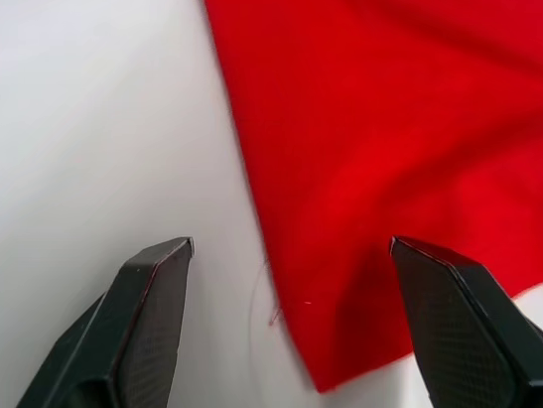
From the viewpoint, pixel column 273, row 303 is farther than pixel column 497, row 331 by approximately 41 mm.
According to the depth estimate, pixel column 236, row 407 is 90 mm from the camera.
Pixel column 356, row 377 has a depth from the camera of 96 mm.
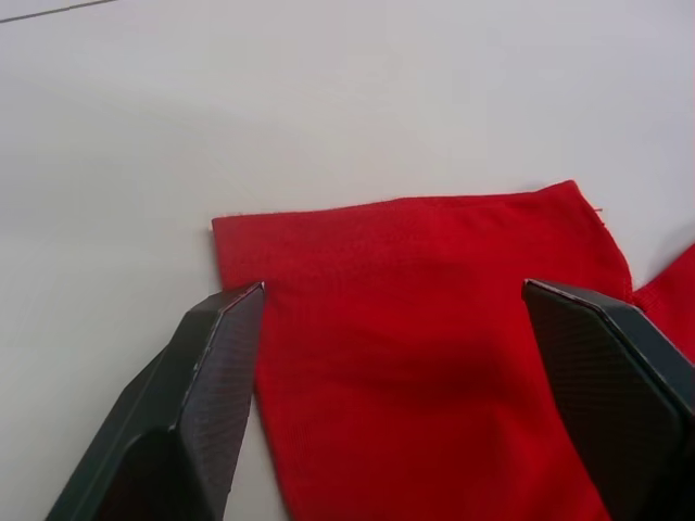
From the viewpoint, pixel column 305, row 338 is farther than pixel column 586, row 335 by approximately 32 mm.
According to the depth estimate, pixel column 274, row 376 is 104 mm from the camera.
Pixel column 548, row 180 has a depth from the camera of 163 mm.
